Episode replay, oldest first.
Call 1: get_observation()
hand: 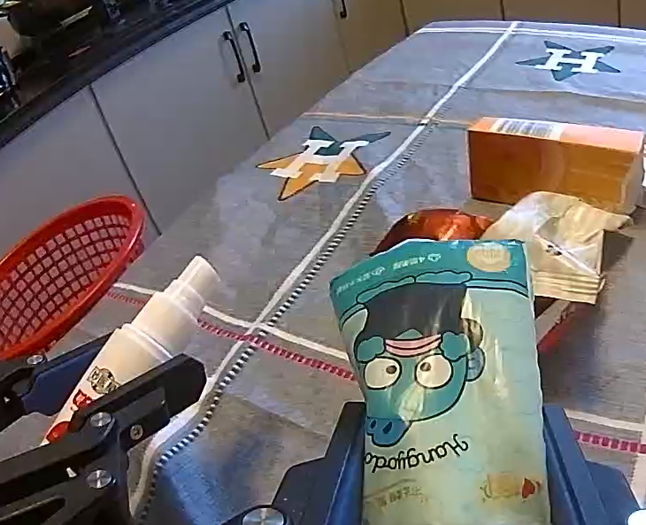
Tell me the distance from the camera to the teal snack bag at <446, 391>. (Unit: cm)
10 centimeters
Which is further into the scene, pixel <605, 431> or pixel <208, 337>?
pixel <208, 337>
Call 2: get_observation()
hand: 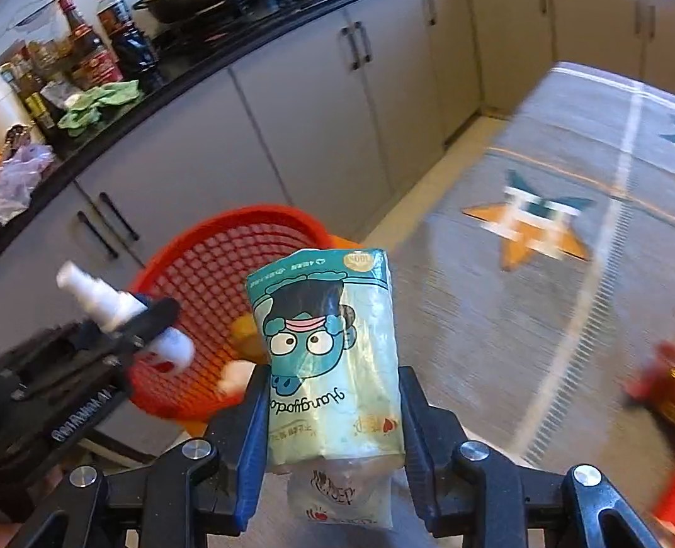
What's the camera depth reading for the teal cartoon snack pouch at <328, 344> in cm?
11 centimeters
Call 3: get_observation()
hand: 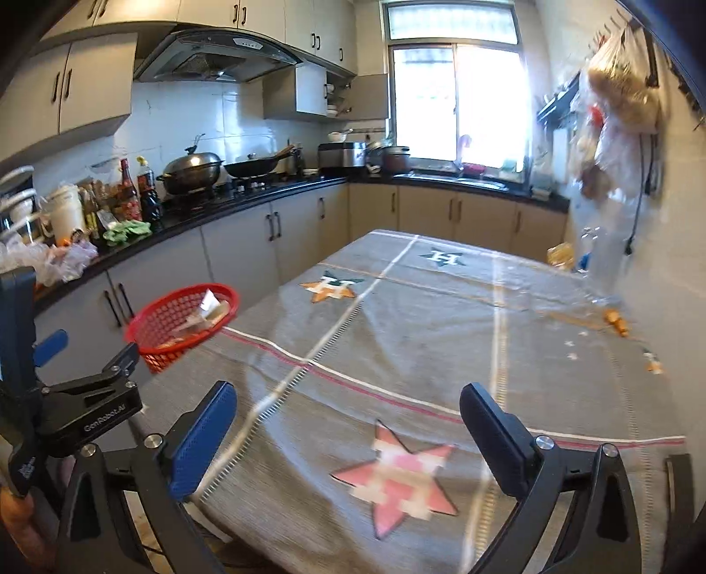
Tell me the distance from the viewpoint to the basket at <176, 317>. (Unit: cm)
45 centimeters
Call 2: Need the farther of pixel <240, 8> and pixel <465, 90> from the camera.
pixel <465, 90>
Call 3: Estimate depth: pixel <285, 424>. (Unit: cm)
22 centimeters
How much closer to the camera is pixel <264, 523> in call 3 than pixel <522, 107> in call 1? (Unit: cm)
28 centimeters
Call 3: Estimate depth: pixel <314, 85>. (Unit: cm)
143 centimeters
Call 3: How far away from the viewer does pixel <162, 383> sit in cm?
25 centimeters
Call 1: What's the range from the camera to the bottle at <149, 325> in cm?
19 centimeters
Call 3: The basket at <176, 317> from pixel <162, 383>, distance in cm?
24 centimeters
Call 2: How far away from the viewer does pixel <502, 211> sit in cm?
28 centimeters
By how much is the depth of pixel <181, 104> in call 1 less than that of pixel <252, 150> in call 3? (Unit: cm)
44 centimeters
